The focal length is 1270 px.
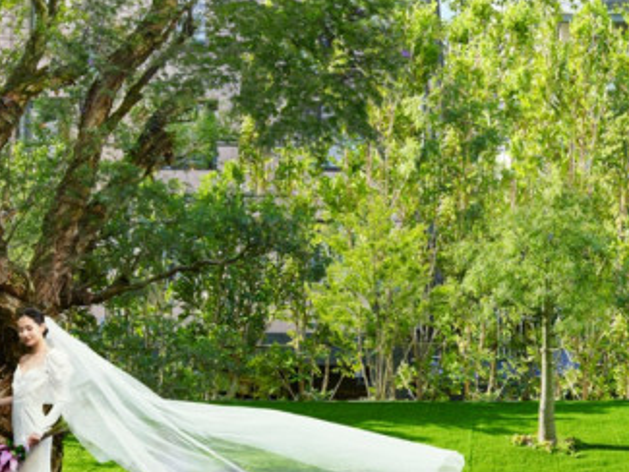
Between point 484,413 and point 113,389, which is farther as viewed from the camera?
point 484,413

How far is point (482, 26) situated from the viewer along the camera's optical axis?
80.8 feet

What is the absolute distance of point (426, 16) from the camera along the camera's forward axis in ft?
73.2

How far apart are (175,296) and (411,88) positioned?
18.6ft

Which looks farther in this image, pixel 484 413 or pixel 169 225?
pixel 484 413

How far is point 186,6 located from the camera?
38.4 ft

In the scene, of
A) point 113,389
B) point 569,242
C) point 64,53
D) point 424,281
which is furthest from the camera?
point 424,281

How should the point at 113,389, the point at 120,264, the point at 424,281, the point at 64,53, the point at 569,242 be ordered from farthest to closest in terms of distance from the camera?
the point at 424,281 > the point at 569,242 > the point at 120,264 > the point at 64,53 > the point at 113,389

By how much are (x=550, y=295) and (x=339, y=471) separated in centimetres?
942

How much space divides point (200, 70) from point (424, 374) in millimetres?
12300

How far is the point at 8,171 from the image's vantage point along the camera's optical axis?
50.1 feet

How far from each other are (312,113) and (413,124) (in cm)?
1011

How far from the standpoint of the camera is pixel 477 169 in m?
23.0

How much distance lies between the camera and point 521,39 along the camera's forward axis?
24.2m

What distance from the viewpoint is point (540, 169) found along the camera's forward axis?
23878 mm

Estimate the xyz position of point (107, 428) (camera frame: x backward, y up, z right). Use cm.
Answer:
(-939, -140, -151)

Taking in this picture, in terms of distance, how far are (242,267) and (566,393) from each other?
8124 mm

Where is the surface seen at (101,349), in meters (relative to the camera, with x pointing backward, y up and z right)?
(-15.21, -1.34, -2.52)

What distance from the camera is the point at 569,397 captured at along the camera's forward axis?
25.2 meters

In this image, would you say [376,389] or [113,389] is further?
[376,389]

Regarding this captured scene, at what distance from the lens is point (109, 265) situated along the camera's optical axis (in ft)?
46.9

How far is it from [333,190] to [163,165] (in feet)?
30.4

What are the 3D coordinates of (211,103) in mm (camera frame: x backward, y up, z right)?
(-13019, 1359, -1050)
